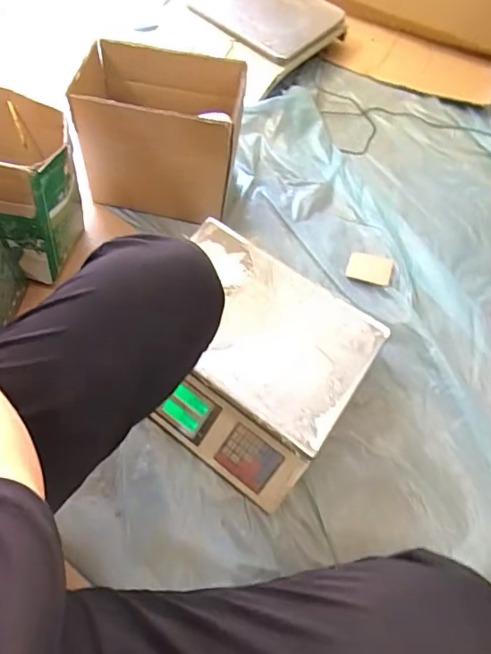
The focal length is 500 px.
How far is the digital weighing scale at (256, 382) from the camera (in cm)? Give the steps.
Endpoints: (191, 237), (377, 354)
Actual size: about 33.4 cm
Size in pixels = sqrt((377 - 191)^2 + (354 - 237)^2) = 220 px
Distance from the camera = focal length * actual size / size in pixels = 500 * 33.4 / 220 = 75.9 cm
